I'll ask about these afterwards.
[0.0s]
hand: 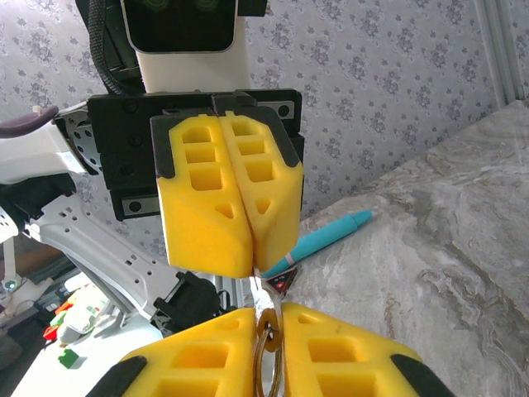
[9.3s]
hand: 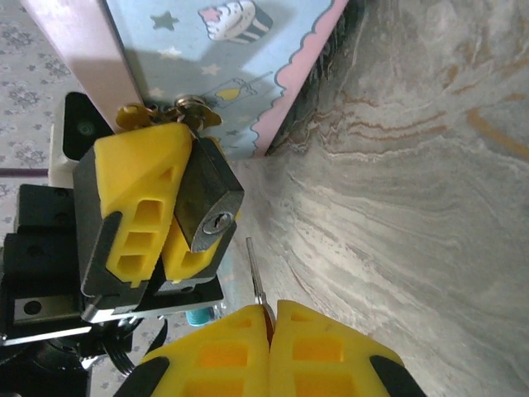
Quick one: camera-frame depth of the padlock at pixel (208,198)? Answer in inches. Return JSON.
{"estimate_in": 4.4}
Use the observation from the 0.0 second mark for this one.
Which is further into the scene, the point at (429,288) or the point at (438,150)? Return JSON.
{"estimate": "point at (438,150)"}
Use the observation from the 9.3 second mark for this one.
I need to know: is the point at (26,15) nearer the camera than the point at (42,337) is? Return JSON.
{"estimate": false}
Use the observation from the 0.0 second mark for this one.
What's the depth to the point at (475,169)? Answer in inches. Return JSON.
{"estimate_in": 22.5}
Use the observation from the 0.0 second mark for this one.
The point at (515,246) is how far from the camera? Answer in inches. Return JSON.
{"estimate_in": 15.9}
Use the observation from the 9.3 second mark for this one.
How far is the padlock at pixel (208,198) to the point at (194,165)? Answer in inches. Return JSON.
{"estimate_in": 0.6}
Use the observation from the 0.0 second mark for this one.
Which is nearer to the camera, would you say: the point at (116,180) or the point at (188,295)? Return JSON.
{"estimate": "point at (116,180)"}
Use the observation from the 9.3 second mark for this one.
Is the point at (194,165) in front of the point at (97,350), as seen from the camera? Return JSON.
{"estimate": true}
